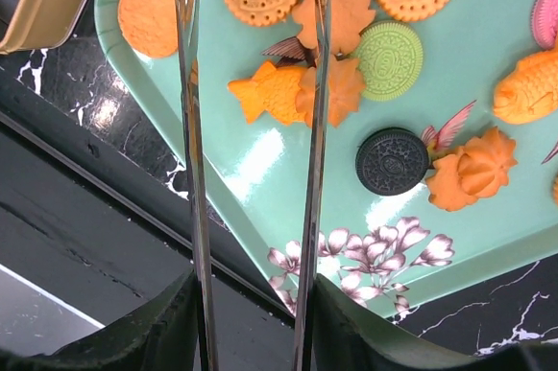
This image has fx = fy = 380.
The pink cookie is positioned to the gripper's right.
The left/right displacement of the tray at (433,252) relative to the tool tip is 5.4 inches to the right.
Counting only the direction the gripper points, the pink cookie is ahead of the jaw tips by 5.5 inches.
